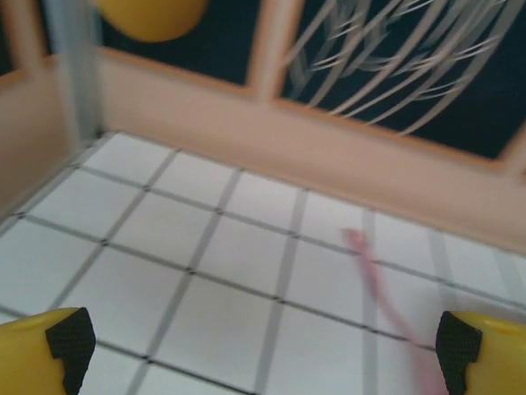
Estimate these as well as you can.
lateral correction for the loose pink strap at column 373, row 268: right: 13.7 cm
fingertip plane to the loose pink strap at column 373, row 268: 28.4 cm
